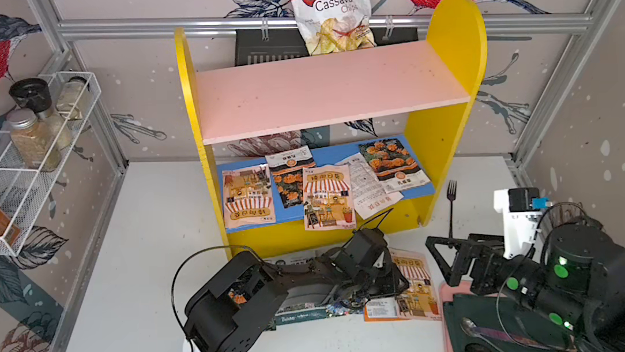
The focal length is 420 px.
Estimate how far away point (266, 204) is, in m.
0.94
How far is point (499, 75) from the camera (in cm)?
110.8
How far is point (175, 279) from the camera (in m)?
0.54
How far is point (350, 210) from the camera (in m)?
0.93
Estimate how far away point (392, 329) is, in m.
0.91
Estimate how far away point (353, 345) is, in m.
0.89
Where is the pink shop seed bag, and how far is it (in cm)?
(328, 205), 94.1 cm
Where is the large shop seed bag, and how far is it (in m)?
(249, 191), 0.963 m
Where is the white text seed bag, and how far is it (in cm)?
(370, 198), 94.7 cm
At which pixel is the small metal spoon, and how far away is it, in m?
(474, 333), 0.883 m
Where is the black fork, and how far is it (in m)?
(452, 186), 1.157 m
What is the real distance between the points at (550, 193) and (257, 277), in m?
0.94
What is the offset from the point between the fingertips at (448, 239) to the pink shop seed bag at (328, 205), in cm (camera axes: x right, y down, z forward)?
-16.0, -4.3, 30.3
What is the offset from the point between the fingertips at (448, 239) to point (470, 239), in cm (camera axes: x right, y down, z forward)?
4.2, 0.2, 2.1
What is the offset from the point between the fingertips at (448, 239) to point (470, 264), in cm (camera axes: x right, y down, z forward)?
-0.2, 2.3, -8.8
